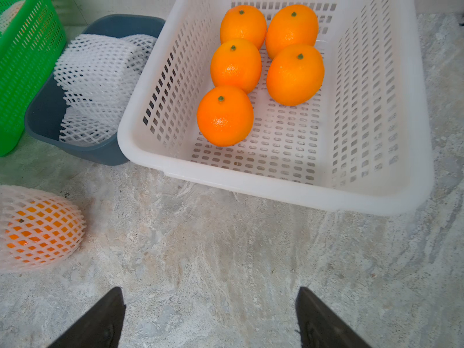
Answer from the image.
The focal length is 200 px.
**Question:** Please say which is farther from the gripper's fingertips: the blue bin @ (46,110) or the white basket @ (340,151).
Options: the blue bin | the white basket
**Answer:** the blue bin

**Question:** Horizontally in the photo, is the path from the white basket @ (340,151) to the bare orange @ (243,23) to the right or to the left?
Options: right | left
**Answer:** left

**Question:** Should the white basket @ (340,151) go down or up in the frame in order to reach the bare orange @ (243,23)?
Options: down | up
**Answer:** up

